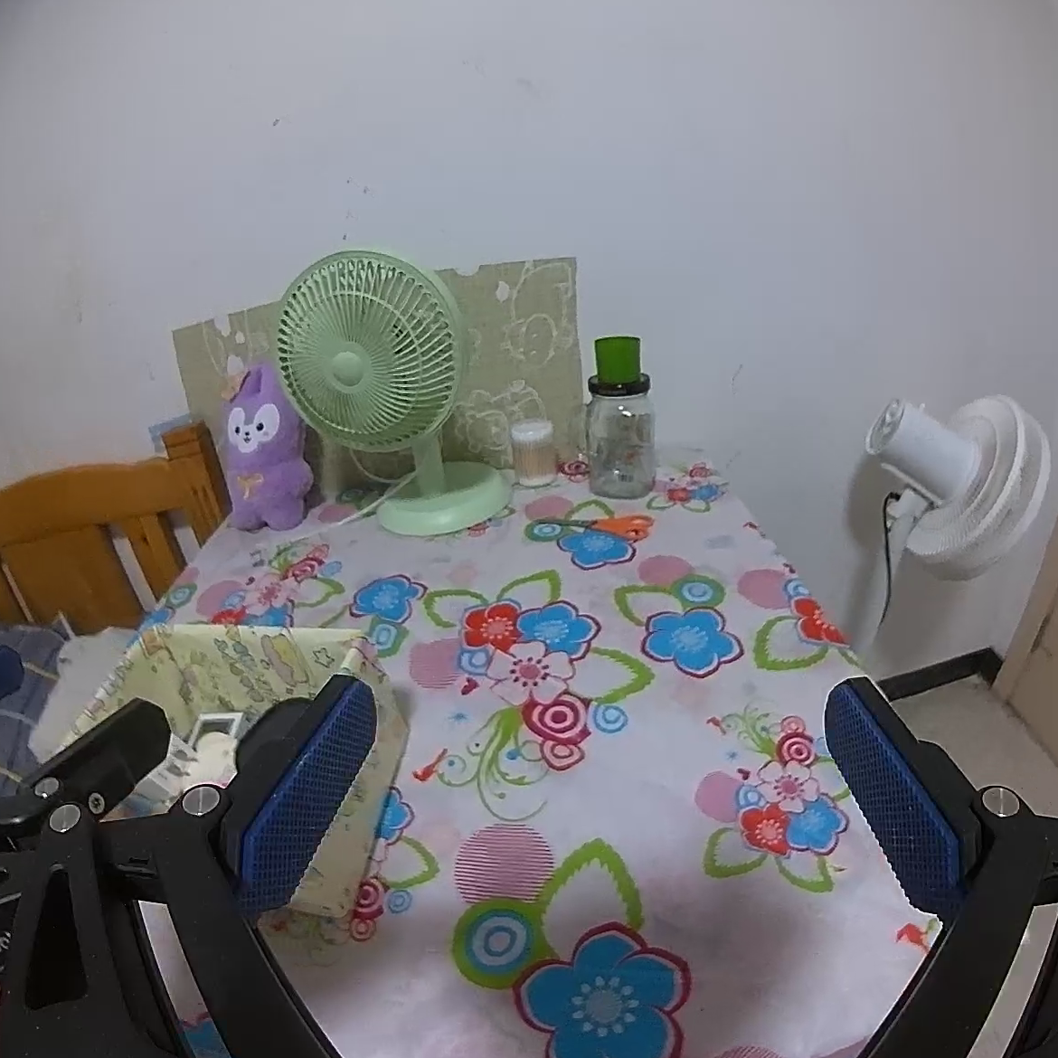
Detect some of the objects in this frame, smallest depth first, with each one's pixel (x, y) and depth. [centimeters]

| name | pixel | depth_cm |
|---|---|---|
| white plastic object | [213, 763] | 28.3 |
| white plastic object | [231, 723] | 33.1 |
| green desk fan | [370, 344] | 48.0 |
| orange scissors | [634, 528] | 61.7 |
| purple plush toy | [269, 479] | 63.5 |
| glass jar | [620, 417] | 63.7 |
| white fan | [976, 481] | 65.2 |
| white plastic object | [937, 461] | 67.2 |
| white plastic object | [533, 449] | 70.7 |

